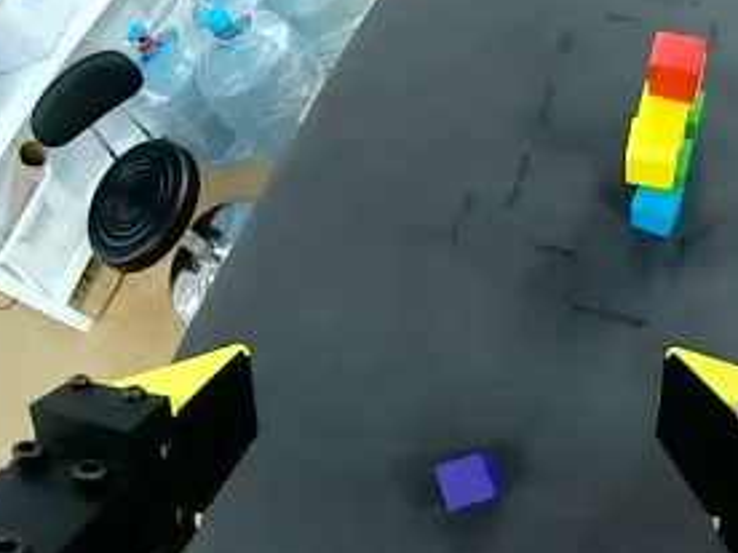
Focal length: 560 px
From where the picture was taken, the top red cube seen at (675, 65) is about 11 inches away.
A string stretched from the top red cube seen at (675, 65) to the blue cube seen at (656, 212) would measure 4 inches.
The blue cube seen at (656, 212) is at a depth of 13 inches.
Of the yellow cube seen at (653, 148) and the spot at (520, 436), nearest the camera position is the yellow cube seen at (653, 148).
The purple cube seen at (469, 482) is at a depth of 13 inches.
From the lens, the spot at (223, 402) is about 4 inches away.
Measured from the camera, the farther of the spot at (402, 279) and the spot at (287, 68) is the spot at (287, 68).
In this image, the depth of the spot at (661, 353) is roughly 13 inches.
